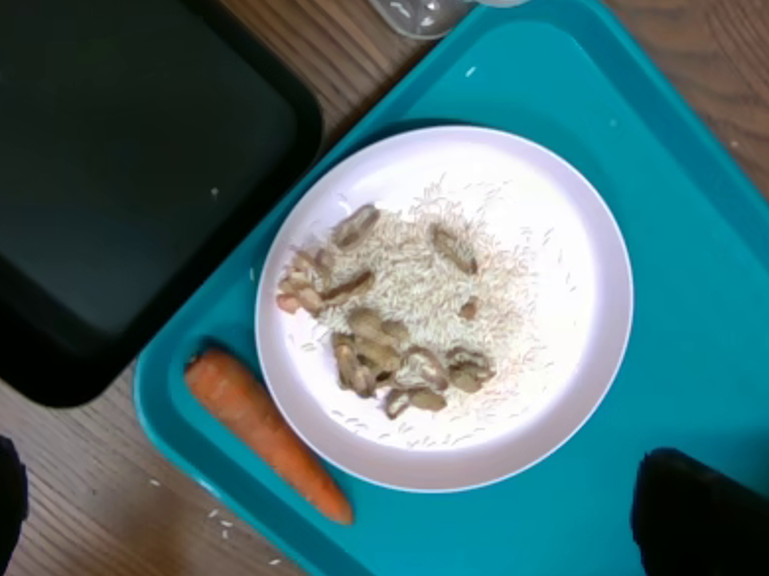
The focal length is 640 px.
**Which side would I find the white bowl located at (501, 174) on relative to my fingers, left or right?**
Right

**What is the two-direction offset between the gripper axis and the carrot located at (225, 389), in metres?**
0.050 m left; 0.124 m down

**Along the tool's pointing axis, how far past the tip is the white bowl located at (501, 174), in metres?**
0.226 m

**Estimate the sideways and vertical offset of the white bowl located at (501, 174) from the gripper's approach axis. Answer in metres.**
0.084 m right; 0.034 m down

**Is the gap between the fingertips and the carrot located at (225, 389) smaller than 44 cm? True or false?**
True

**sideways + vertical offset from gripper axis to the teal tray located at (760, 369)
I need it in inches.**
9.4 in right; 5.7 in down

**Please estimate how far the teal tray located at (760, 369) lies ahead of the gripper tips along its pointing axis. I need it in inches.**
8.6 in

